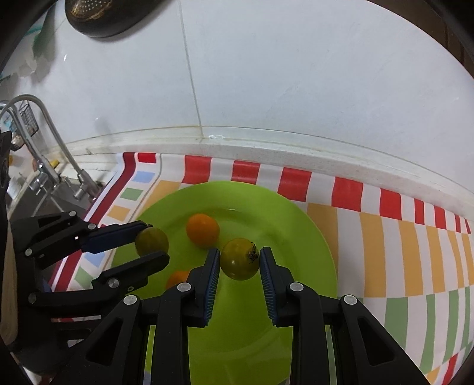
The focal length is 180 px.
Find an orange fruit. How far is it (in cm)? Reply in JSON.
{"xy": [202, 230], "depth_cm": 16.4}
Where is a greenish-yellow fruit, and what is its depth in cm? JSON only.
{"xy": [240, 259], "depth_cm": 11.1}
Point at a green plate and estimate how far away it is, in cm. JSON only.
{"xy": [296, 224], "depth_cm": 17.2}
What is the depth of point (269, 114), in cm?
19.2
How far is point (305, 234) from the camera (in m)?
0.165
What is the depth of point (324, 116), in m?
0.173
